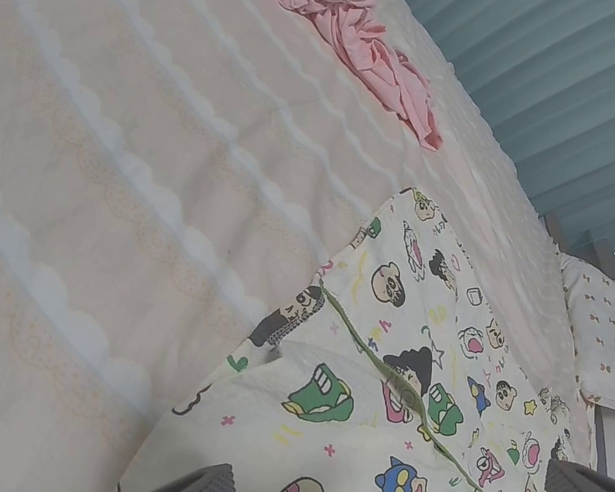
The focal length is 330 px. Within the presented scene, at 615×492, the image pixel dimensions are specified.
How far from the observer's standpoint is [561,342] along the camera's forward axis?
2.110ft

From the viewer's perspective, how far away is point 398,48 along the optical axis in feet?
2.015

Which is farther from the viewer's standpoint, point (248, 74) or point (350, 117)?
point (350, 117)

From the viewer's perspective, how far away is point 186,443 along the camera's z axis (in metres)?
0.133

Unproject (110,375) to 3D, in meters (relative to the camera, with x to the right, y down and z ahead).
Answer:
(-0.090, 0.053, 0.131)

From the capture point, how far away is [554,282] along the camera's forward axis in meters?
0.840

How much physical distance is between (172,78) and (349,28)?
11.23 inches

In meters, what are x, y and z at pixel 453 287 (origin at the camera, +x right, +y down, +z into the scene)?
(0.159, 0.043, 0.331)

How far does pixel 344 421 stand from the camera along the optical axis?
185 mm

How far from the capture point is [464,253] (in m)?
0.389

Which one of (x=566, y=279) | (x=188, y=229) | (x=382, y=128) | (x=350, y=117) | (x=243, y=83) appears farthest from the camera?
(x=566, y=279)

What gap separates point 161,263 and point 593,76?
64.16 inches

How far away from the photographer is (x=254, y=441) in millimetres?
150

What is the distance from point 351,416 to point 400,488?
0.069 metres

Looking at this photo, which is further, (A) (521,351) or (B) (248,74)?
(A) (521,351)

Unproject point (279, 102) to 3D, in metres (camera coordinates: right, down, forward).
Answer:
(-0.029, -0.131, 0.298)

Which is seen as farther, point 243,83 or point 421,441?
point 243,83

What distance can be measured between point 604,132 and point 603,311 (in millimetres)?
827

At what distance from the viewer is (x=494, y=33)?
3.641 feet

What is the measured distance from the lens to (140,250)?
167 millimetres

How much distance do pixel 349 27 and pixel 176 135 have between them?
1.057 ft

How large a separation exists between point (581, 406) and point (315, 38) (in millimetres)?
1076

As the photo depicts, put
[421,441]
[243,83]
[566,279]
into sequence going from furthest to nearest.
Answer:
1. [566,279]
2. [243,83]
3. [421,441]
